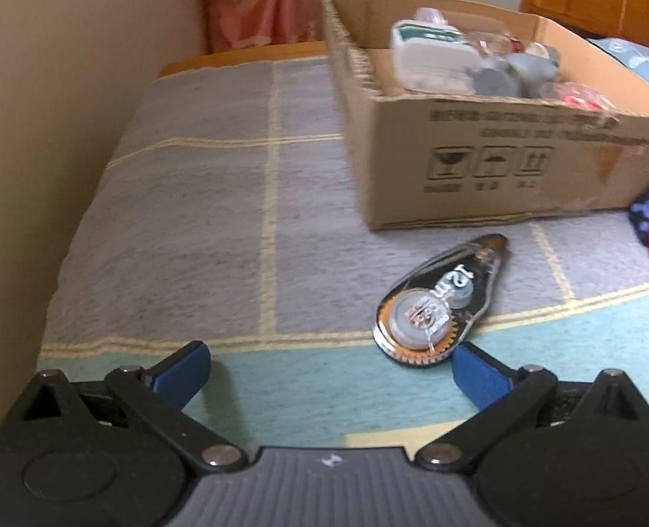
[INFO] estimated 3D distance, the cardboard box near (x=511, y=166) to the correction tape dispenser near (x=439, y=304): 7.8 centimetres
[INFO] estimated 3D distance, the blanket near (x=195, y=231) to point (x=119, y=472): 15.7 centimetres
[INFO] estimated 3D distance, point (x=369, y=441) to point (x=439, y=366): 4.3 centimetres
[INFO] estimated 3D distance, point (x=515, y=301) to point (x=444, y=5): 30.4 centimetres
